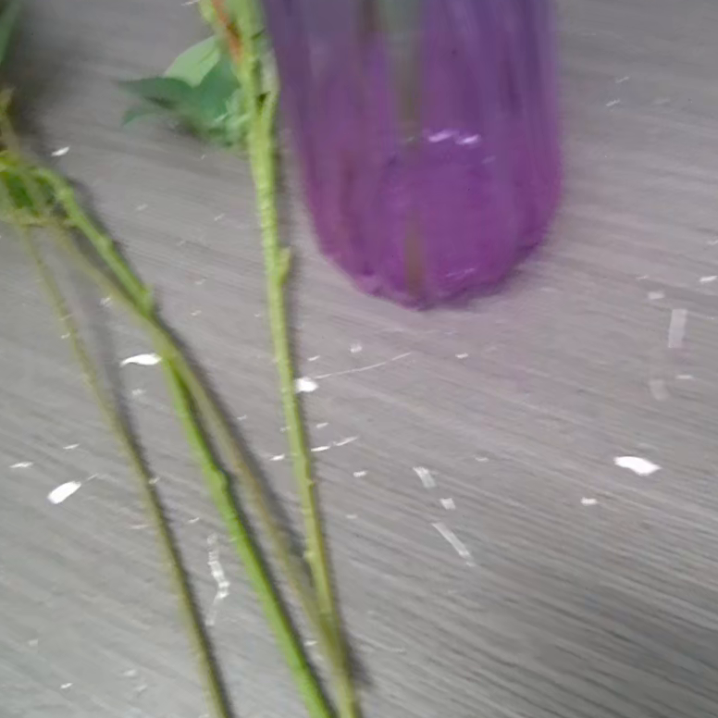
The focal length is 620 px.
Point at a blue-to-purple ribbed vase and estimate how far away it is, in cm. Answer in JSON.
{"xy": [414, 58], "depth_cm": 17.7}
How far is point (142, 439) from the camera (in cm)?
26.2
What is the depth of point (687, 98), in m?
0.286
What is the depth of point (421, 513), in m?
0.236
